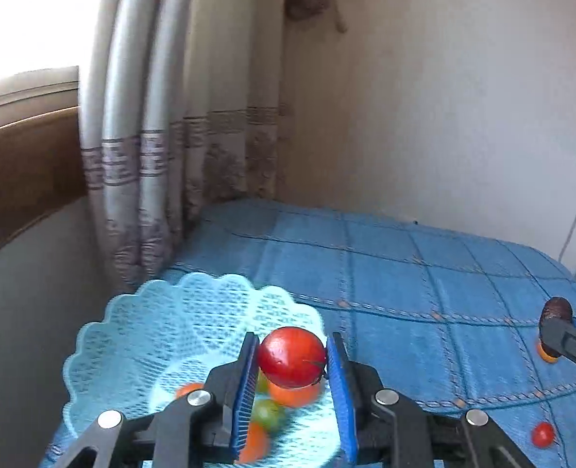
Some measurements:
Q1. Tell me the distance from the viewpoint to the surface at 344,25.
A) 216.5 cm B) 61.1 cm C) 142.0 cm D) 93.1 cm
A1. D) 93.1 cm

Q2. Give me the direct distance from the surface at 291,105 to the surface at 286,170.
A) 51.1 cm B) 96.3 cm C) 27.1 cm
A2. C) 27.1 cm

Q3. Between the surface at 181,452 and the surface at 291,105, which is at greater depth?
A) the surface at 291,105 B) the surface at 181,452
A3. A) the surface at 291,105

Q4. Would you say the surface at 72,219 is behind the surface at 363,147, depth-wise, from the camera's view?
A) No B) Yes
A4. A) No

Q5. Please estimate how far the surface at 181,452 lies from the surface at 485,308.
A) 139.3 cm B) 64.3 cm C) 94.6 cm D) 43.7 cm
A5. D) 43.7 cm

Q6. Q: distance between the surface at 344,25 and the surface at 72,219?
A) 111.3 cm B) 56.8 cm
A6. A) 111.3 cm

Q7. At what distance from the camera does the surface at 485,308 appear?
A) 16.1 cm B) 35.3 cm C) 23.8 cm
A7. B) 35.3 cm

